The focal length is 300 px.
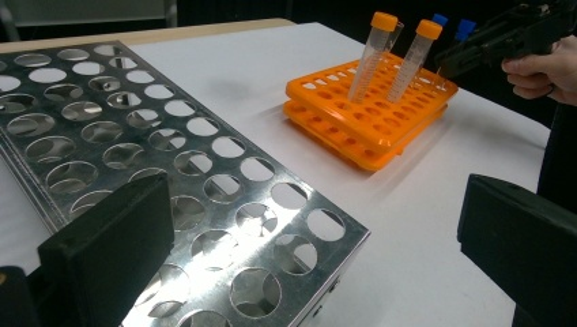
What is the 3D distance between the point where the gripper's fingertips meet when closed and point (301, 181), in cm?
4.6

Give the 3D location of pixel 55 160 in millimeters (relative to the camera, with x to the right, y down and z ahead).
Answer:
(-108, -2, 136)

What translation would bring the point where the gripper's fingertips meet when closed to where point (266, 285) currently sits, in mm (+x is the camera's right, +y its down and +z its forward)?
(-18, 40, 1)

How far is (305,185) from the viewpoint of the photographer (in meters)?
0.158

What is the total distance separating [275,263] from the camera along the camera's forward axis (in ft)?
0.391

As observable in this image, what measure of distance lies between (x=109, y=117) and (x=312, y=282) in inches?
5.55

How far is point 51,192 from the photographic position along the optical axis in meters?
0.122

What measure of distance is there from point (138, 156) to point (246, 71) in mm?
295

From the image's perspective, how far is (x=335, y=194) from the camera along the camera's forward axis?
0.266m

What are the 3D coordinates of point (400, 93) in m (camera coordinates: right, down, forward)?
(0.118, -0.074, 0.310)

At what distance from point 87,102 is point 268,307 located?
0.511ft

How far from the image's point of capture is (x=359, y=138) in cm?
26.8

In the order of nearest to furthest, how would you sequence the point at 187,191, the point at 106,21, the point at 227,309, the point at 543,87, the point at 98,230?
the point at 98,230 < the point at 227,309 < the point at 187,191 < the point at 543,87 < the point at 106,21

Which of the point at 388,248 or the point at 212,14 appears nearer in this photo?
the point at 388,248

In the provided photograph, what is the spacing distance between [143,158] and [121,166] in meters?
0.011

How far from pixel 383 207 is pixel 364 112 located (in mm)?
93

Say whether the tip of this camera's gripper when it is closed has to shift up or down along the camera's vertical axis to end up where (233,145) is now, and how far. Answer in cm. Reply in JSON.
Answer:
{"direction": "up", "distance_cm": 1.9}

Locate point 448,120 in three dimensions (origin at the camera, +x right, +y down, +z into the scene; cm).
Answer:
(23.2, -6.3, 42.7)

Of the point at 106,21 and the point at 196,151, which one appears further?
the point at 106,21

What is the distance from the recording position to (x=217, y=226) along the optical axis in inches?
4.98

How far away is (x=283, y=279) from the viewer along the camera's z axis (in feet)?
0.376

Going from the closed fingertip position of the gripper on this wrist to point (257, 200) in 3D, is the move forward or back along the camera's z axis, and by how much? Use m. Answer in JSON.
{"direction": "forward", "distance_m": 0.029}

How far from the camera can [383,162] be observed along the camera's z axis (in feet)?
0.924

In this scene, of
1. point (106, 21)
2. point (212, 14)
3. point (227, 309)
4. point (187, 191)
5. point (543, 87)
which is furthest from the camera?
point (212, 14)

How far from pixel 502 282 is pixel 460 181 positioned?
0.283m

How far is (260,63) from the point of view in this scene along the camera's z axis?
44.3cm

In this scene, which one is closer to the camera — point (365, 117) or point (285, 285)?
point (285, 285)
